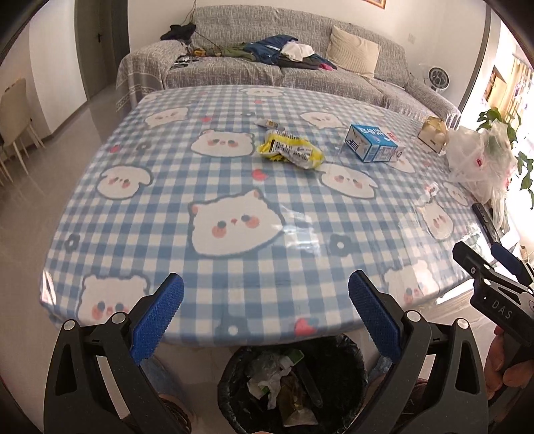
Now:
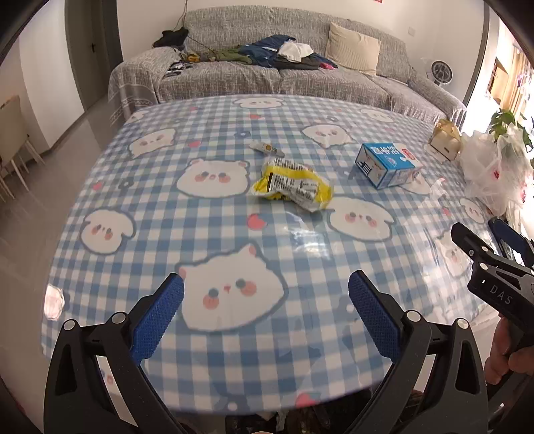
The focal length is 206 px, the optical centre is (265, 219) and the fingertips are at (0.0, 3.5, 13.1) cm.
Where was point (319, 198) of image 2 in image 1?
[312, 159]
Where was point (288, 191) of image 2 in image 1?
[287, 152]
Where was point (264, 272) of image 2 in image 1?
[266, 210]
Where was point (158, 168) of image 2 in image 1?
[173, 136]
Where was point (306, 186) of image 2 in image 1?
[302, 150]
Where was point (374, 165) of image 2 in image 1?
[360, 142]
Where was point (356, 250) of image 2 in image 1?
[344, 202]
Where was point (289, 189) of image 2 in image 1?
[287, 151]
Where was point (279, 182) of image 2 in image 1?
[279, 147]
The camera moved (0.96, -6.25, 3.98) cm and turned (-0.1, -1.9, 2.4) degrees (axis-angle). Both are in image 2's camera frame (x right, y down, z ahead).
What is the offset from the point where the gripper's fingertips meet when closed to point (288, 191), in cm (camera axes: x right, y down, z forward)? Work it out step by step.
Same point in image 1: (287, 152)
Lens distortion: small
Corrected for the turn = (287, 152) rotated by (0.1, 1.9, -2.4) degrees = (291, 150)
Shift in y = 150 - 191 = -41 px
Pixels from centre = 150 - 219 = -69 px
Depth = (focal length * move down - pixels from centre * move ahead) / shift = (206 * (-6.25) - (-69) * 3.98) / (-41) = (-1287.5 - (-274.62)) / (-41) = -1012.88 / (-41) = 24.7 cm
Right of the camera = (x - centre x) * depth / focal length = (288 - 265) * 24.7 / 206 = 2.8 cm
Down from the camera = (y - centre y) * depth / focal length = (191 - 219) * 24.7 / 206 = -3.4 cm
Offset = (right, down, depth) - fingertips = (2.8, -3.4, 24.7) - (0.0, 3.5, 13.1) = (2.8, -6.9, 11.6) cm
Is that point where the fingertips would close? no
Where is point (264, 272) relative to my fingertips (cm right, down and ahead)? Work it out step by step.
Same point in image 1: (266, 210)
Lens distortion: small
Corrected for the turn = (266, 210) rotated by (0.1, 1.9, -2.4) degrees = (272, 209)
Shift in y = 209 - 272 = -63 px
Pixels from centre = 209 - 219 = -10 px
Depth = (focal length * move down - pixels from centre * move ahead) / shift = (206 * (-6.25) - (-10) * 3.98) / (-63) = (-1287.5 - (-39.8)) / (-63) = -1247.7 / (-63) = 19.8 cm
Right of the camera = (x - centre x) * depth / focal length = (264 - 265) * 19.8 / 206 = -0.1 cm
Down from the camera = (y - centre y) * depth / focal length = (272 - 219) * 19.8 / 206 = 5.1 cm
Offset = (right, down, depth) - fingertips = (-0.1, 5.1, 19.8) - (0.0, 3.5, 13.1) = (-0.1, 1.6, 6.7) cm
Is that point where the fingertips would close? no
